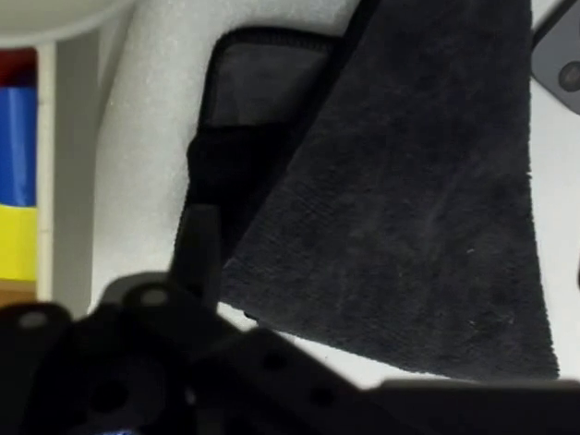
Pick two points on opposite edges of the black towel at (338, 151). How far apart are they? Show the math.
Physical size ~ 14.3 cm
Endpoints: (189, 163), (527, 138)
Size in the image = sqrt((527 - 189)**2 + (163 - 138)**2) = 339 px
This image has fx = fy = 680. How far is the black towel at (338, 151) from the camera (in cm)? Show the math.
Depth = focal length * physical size / size in the image = 680 * 14.3 / 339 = 28.7 cm
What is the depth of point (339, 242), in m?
0.276
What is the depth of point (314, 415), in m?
0.081
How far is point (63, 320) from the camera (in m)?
0.107
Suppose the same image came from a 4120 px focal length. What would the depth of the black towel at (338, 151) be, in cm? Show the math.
Depth = focal length * physical size / size in the image = 4120 * 14.3 / 339 = 173.8 cm
